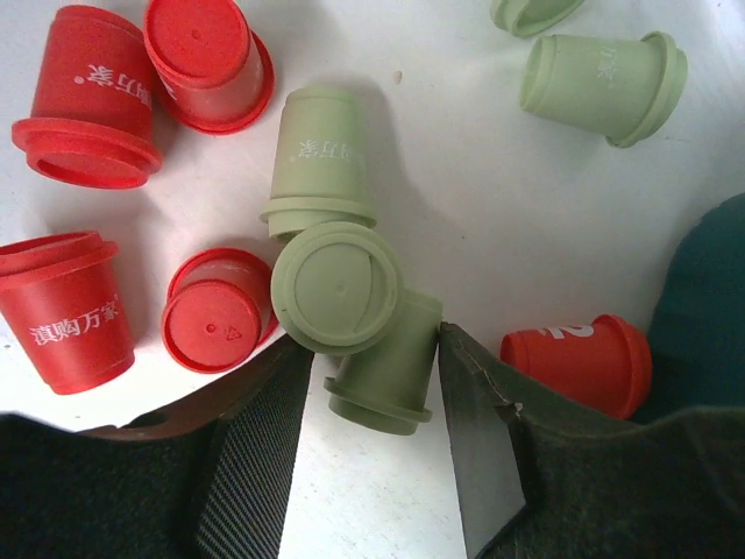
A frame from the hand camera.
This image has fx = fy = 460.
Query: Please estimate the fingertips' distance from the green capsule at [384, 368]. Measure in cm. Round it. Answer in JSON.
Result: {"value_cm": 2}
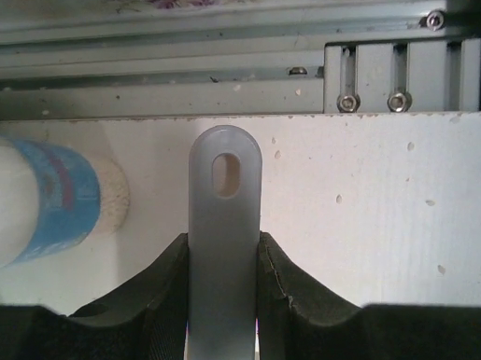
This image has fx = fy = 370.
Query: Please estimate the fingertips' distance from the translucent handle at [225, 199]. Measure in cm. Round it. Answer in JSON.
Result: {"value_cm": 3}
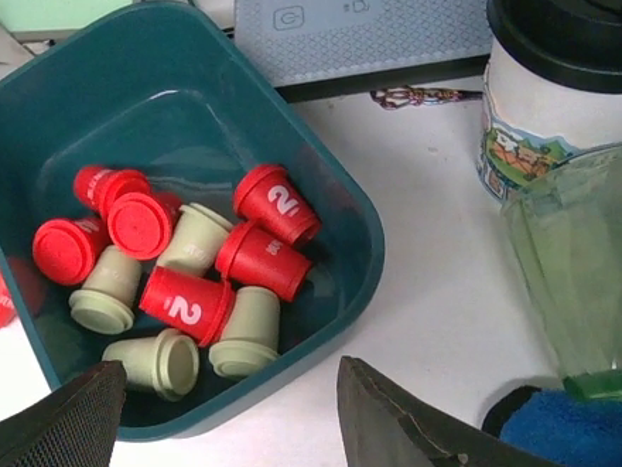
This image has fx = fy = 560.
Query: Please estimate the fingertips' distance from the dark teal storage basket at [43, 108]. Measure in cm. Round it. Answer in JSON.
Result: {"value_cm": 27}
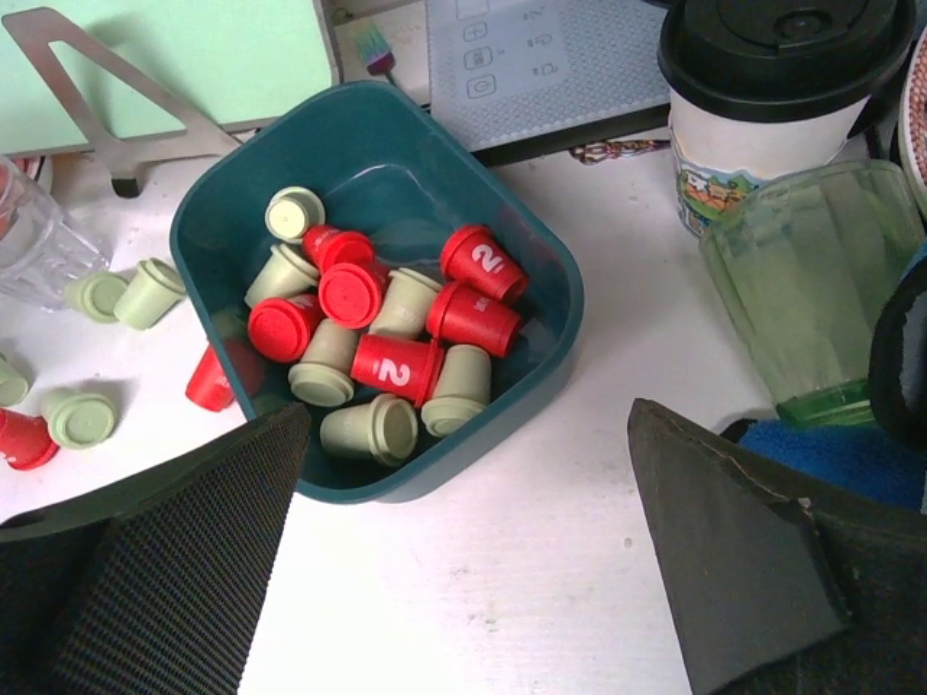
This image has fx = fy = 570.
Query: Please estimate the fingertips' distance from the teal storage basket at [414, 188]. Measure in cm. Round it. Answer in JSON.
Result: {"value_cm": 26}
